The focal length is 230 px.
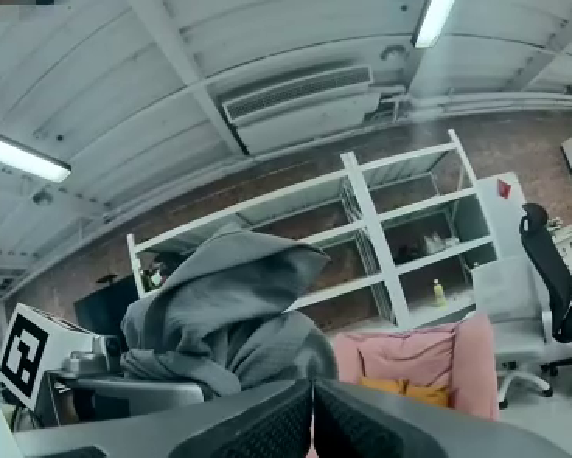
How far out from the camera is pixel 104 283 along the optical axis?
88.70 inches

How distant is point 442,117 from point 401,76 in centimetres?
74.2

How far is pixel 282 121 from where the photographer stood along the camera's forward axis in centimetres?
210.7

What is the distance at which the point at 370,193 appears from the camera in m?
2.369

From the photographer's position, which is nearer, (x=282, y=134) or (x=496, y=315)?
(x=496, y=315)

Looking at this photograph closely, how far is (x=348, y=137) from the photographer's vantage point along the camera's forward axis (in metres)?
2.485

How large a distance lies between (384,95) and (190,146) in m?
2.081

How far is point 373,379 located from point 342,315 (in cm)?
153.4

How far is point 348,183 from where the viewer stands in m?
2.059

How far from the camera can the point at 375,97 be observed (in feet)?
6.584

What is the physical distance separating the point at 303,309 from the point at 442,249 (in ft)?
4.673

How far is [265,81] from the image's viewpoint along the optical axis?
6.546 ft

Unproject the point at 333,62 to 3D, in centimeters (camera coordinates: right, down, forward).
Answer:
(38.5, -152.1, 193.0)

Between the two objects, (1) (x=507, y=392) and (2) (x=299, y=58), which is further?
(2) (x=299, y=58)

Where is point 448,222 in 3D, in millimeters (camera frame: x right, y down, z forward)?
(1687, -114, 2130)

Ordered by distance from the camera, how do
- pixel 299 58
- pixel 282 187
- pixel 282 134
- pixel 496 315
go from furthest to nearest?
pixel 282 187 > pixel 282 134 > pixel 299 58 > pixel 496 315

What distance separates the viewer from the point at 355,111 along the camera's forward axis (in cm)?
217.2

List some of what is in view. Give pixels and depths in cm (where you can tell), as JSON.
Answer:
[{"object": "cloth", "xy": [215, 303]}, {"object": "armchair", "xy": [417, 359], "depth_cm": 65.1}]
